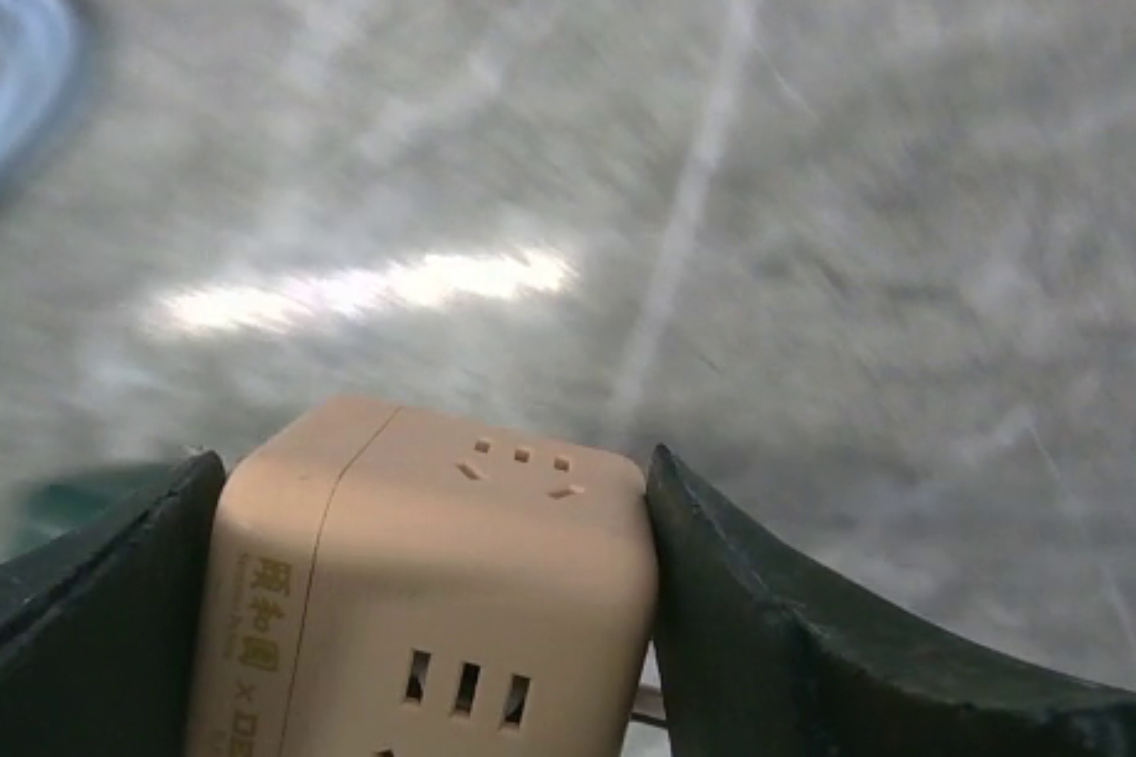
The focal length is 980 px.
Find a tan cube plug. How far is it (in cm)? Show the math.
Pixel: (431, 590)
Edges: (206, 606), (630, 705)
Apparent size = sqrt((630 - 206)^2 + (705 - 606)^2) = 435 px
Actual size: about 5.6 cm
Distance = focal length * actual size / apparent size = 980 * 5.6 / 435 = 12.6 cm
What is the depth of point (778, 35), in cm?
22.4
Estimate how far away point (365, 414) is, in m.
0.160
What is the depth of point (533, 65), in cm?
24.1
